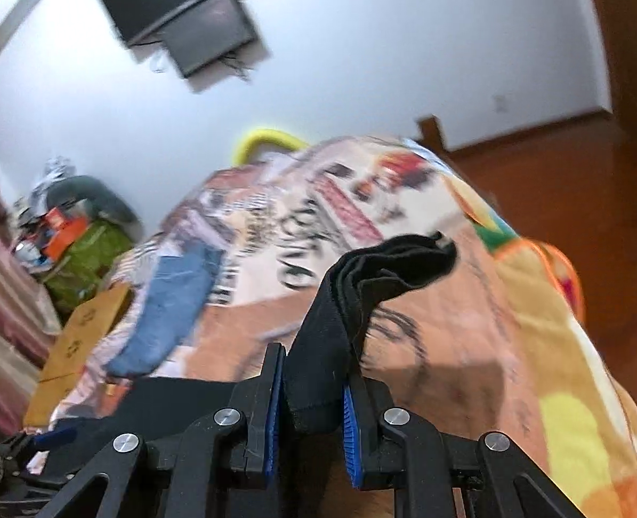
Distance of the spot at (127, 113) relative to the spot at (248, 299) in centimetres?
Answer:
147.9 cm.
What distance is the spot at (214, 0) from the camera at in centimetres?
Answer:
104.2 cm.
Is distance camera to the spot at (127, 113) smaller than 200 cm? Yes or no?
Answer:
Yes.
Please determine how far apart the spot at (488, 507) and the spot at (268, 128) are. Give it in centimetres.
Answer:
163.3 cm.
